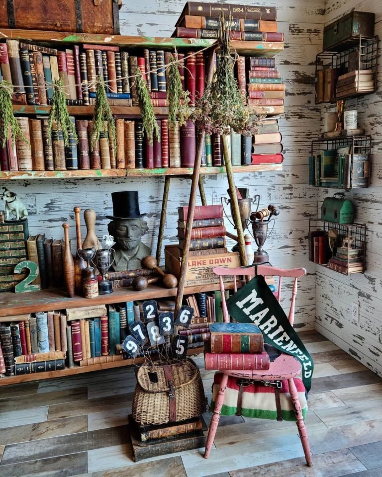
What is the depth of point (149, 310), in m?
1.98
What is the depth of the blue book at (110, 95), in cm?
213.1
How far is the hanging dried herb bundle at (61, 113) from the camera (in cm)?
158.4
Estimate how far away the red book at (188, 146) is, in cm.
224.8
